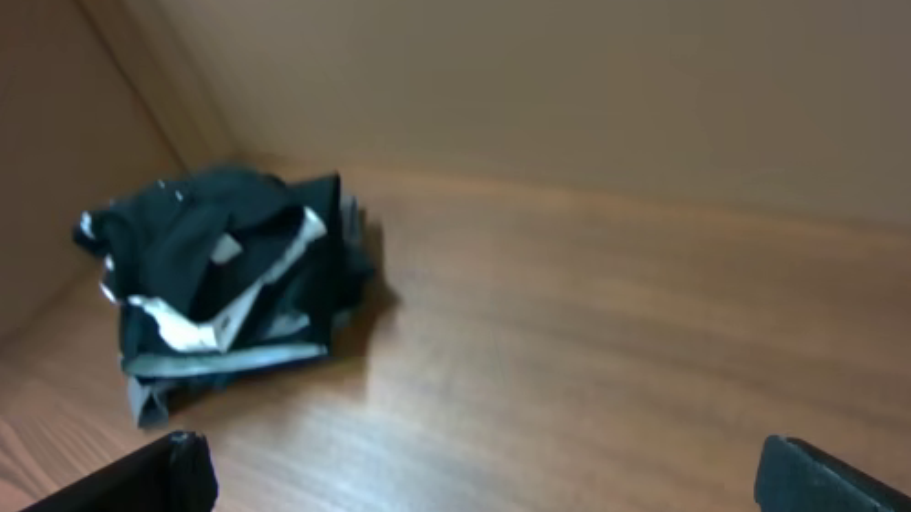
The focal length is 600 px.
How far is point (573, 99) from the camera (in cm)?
66.5
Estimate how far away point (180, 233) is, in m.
0.598
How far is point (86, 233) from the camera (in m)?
0.603
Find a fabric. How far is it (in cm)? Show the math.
Pixel: (227, 247)
Edge pixels: (121, 314), (358, 233)
Apparent size = √((358 - 121)² + (314 - 233)²) = 250 px
Real size ≈ 26.3 cm
Depth = focal length · real size / apparent size = 600 · 26.3 / 250 = 63.1 cm
